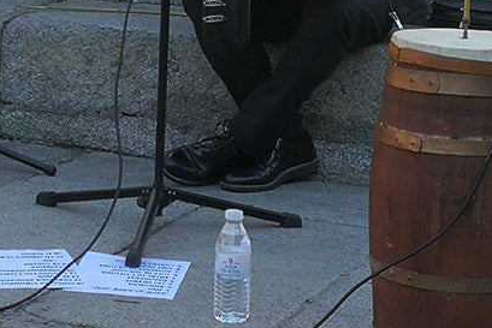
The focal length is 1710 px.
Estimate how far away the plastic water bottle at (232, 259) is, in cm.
355.9
